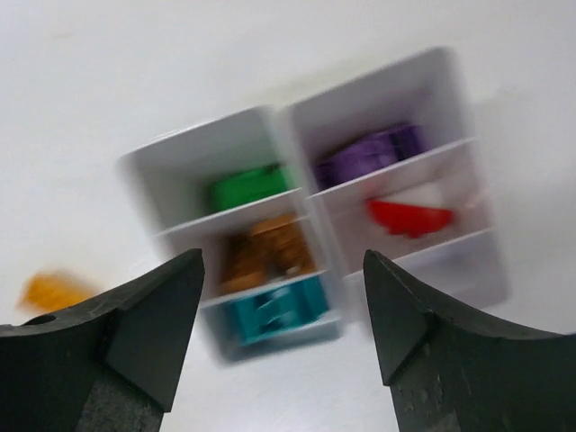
pixel column 399, row 311 vs pixel column 476, row 358 farther: pixel column 399, row 311
pixel column 526, row 299 distance from pixel column 119, row 134: 394 mm
pixel column 119, row 134 rearward offset from pixel column 485, row 37: 56 mm
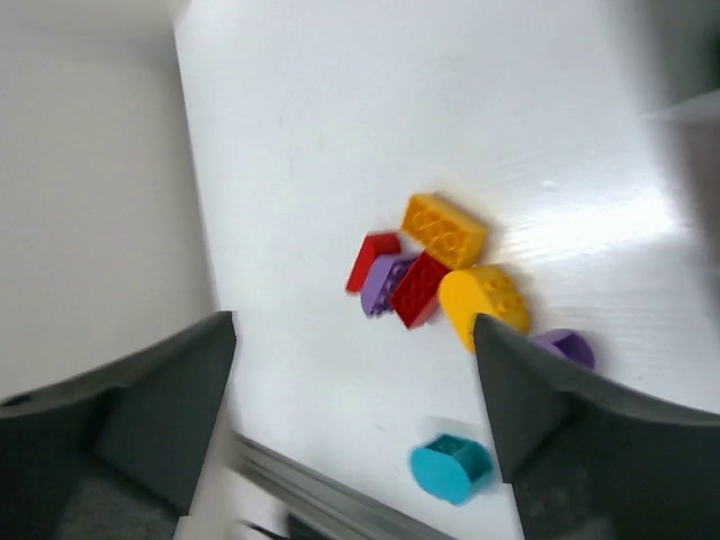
pixel column 411, row 370 vs pixel column 633, row 161 farther: pixel column 411, row 370
pixel column 411, row 370 distance from pixel column 633, row 161: 243 mm
pixel column 232, row 452 rearward offset from pixel column 363, row 325: 352 mm
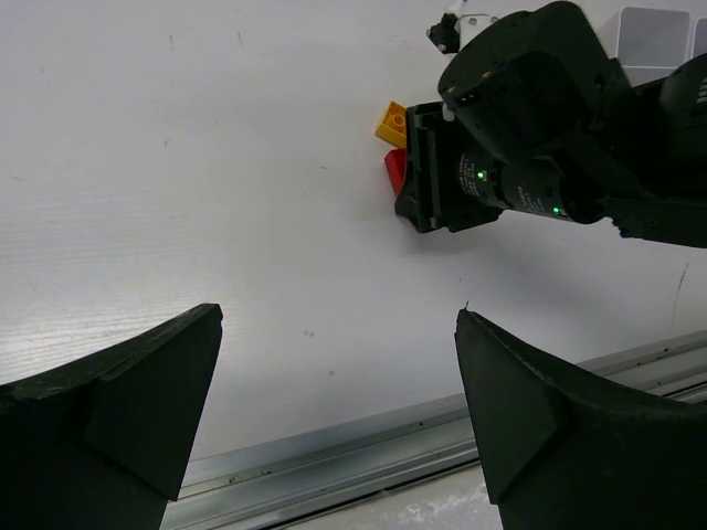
pixel column 277, row 191 vs pixel column 587, row 125 farther: pixel column 277, row 191
pixel column 357, row 99 distance from pixel column 277, row 191: 134 mm
